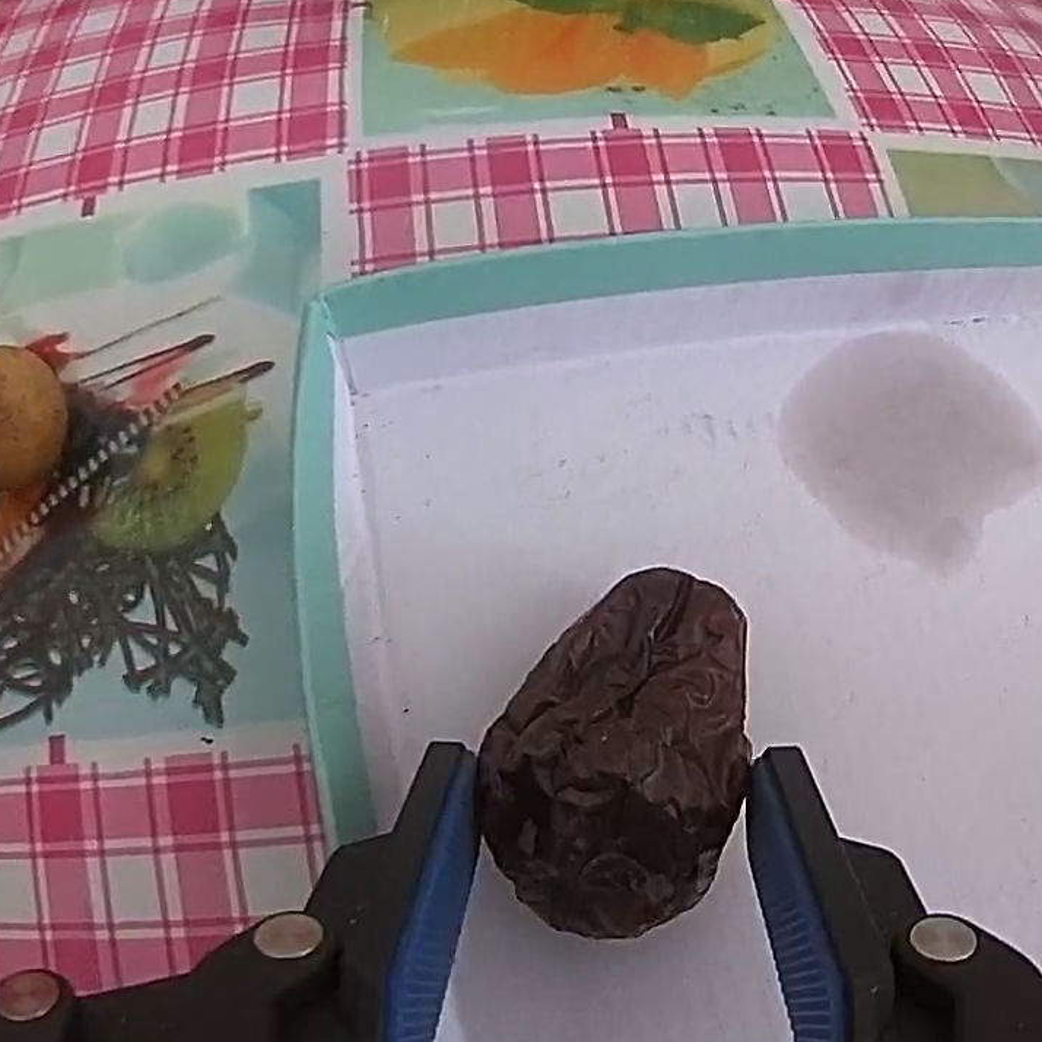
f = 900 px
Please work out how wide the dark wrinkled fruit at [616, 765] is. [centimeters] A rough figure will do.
about 4 centimeters
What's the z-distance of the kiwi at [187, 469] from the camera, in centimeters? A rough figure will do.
about 15 centimeters
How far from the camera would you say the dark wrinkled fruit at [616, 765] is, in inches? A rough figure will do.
about 4 inches
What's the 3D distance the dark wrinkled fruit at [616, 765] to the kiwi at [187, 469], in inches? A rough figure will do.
about 4 inches
